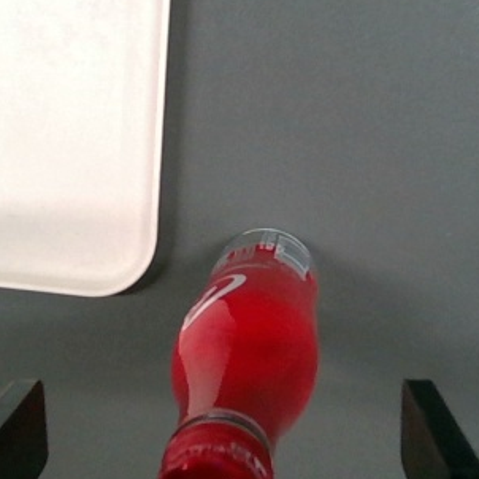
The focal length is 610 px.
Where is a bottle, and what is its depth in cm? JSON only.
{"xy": [245, 352], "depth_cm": 18.3}
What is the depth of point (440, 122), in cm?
30.3
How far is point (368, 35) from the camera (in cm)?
30.0
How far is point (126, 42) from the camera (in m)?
0.305
